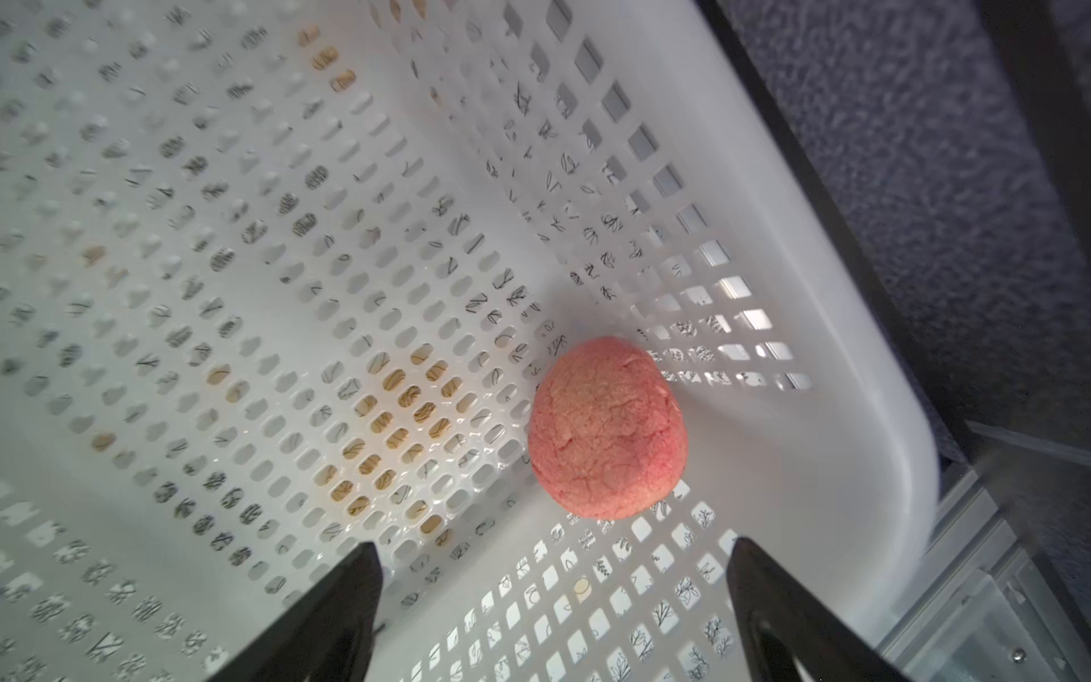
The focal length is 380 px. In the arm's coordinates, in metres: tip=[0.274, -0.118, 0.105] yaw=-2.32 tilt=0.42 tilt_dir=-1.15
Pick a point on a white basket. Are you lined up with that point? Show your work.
White basket: at (210, 325)
Spot straight below the gripper: (529, 470)
Offset right in the picture ≈ -0.128 m
Offset up in the picture ≈ 0.052 m
Picture right, in the arm's axes = (cos(yaw), sin(yaw)) = (cos(-2.32), sin(-2.32)) = (-0.681, -0.732)
Picture up, in the arm's axes = (-sin(yaw), cos(yaw)) = (0.732, -0.681)
Move = offset right · picture right + offset up · picture up = -0.128 · (-0.681, -0.732) + 0.052 · (0.732, -0.681) = (0.125, 0.058) m
Goal = tip + move = (0.274, -0.118) + (0.125, 0.058) = (0.399, -0.060) m
Distance to move = √(0.125² + 0.058²) = 0.138 m
Lined up (within 0.02 m)? 0.138 ≥ 0.02, so no
